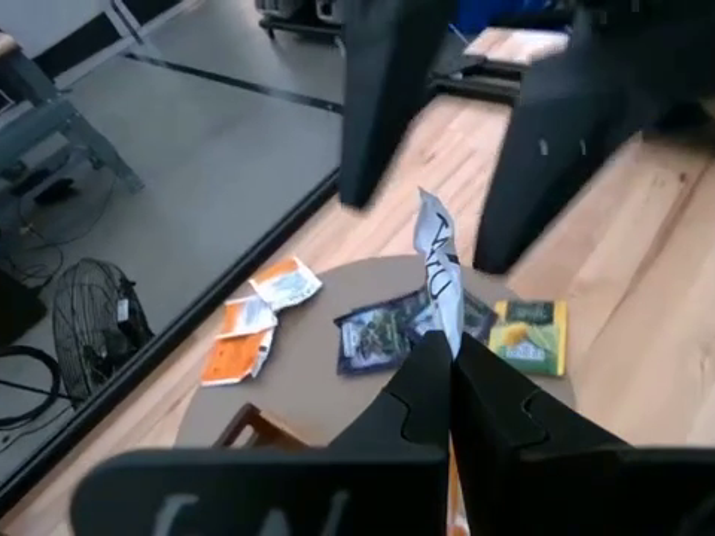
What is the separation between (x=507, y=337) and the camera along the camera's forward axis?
42.3cm

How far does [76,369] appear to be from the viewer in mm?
1203

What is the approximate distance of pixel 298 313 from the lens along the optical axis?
544mm

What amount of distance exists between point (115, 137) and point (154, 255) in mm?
1424

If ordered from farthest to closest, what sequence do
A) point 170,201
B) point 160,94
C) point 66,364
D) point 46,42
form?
point 46,42, point 160,94, point 170,201, point 66,364

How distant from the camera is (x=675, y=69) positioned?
0.104m

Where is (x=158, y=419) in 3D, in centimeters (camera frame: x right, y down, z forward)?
(-20.5, 15.7, 52.0)

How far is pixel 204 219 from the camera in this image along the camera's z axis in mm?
2299

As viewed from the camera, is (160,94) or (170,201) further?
(160,94)

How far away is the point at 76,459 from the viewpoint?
52.6 centimetres

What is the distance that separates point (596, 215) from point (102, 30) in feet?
15.505

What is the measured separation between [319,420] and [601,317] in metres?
0.271

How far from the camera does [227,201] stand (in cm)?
232.9

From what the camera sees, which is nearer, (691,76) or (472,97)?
(691,76)

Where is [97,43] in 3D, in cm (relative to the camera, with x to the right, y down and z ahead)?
(-211.4, -183.5, 415.4)

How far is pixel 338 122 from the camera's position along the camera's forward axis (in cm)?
243.8

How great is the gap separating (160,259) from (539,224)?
2291 mm
